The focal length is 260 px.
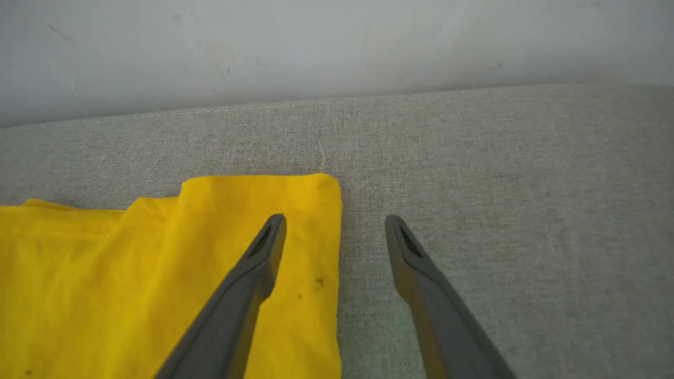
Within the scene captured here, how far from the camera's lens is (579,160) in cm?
18.3

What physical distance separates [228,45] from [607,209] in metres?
0.307

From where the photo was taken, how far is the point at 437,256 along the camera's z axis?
6.23 inches

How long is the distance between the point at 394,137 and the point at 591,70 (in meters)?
0.226

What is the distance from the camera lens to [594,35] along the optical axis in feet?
0.678

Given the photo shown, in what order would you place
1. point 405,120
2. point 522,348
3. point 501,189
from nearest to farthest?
point 522,348
point 501,189
point 405,120

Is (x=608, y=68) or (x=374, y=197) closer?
(x=374, y=197)

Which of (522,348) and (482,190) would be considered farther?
(482,190)

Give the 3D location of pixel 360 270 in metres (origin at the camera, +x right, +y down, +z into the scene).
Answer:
(0.015, 0.049, 0.154)

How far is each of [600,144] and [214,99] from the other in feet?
1.159

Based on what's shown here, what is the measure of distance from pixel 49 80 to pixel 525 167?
43.2 centimetres

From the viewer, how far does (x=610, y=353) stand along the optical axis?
0.437 feet

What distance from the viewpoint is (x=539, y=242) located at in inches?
6.23

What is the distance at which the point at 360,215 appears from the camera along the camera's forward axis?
17.1 centimetres

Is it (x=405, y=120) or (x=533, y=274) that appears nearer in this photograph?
(x=533, y=274)

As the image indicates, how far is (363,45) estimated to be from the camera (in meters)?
0.218

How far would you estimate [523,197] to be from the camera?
0.566ft

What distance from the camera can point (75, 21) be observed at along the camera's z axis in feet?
0.604

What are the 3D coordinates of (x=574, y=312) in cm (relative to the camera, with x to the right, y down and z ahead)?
(13.7, 7.1, 14.2)

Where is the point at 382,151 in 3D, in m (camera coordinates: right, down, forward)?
(0.035, -0.027, 0.194)

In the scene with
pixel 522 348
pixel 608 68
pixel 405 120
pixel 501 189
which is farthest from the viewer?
pixel 608 68

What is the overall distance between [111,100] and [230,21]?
7.46 inches

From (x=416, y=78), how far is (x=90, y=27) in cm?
27.9
